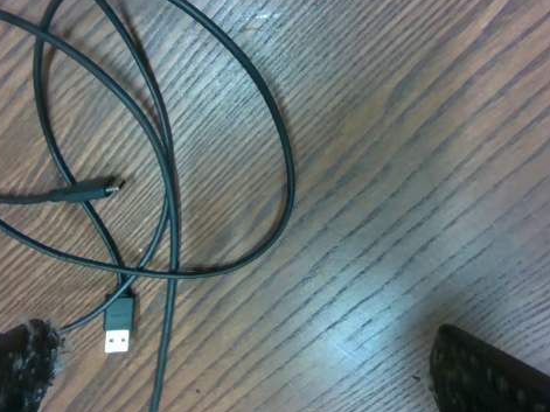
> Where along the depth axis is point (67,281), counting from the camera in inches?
7.9 inches.
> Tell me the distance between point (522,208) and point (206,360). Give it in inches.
6.9 inches.
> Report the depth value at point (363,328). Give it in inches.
7.8 inches.
